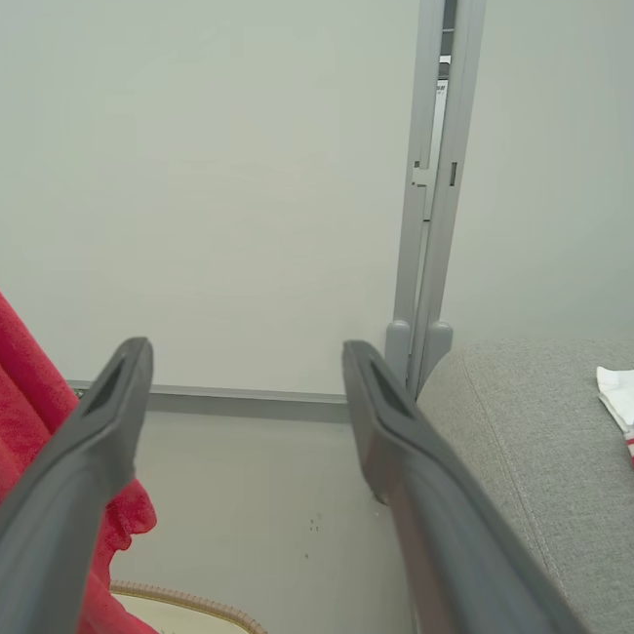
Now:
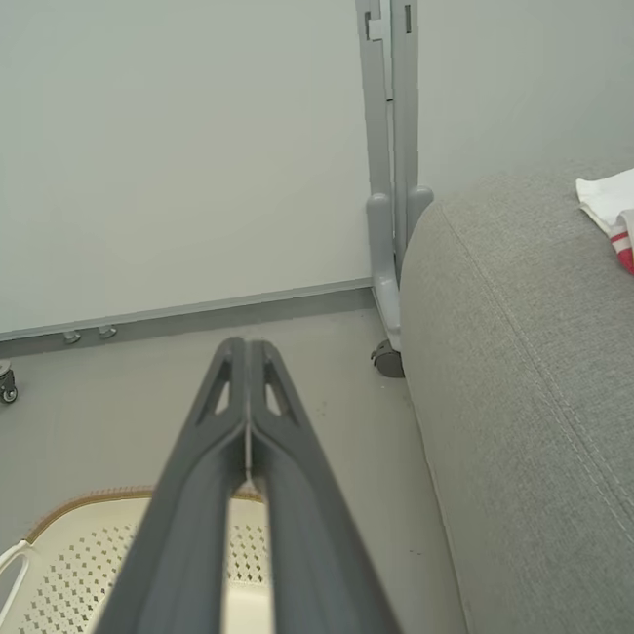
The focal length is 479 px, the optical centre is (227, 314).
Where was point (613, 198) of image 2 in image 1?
[631, 394]
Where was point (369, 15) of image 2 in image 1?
[417, 163]
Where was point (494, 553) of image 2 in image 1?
out of view
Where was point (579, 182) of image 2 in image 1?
[600, 370]
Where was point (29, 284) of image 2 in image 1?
[47, 336]
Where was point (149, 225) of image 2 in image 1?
[175, 305]
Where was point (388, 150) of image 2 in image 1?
[416, 283]
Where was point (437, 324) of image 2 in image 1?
hidden
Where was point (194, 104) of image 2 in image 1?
[242, 207]
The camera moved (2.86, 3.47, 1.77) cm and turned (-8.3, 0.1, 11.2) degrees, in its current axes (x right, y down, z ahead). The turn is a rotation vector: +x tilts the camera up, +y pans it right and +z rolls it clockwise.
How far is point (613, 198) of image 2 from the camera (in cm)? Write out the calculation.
In image 1: (631, 394)
Lens distortion: too large to triangulate
Depth ~ 36.0 cm
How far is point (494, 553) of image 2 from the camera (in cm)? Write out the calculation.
In image 1: out of view, so can't triangulate
Depth ~ 29.7 cm
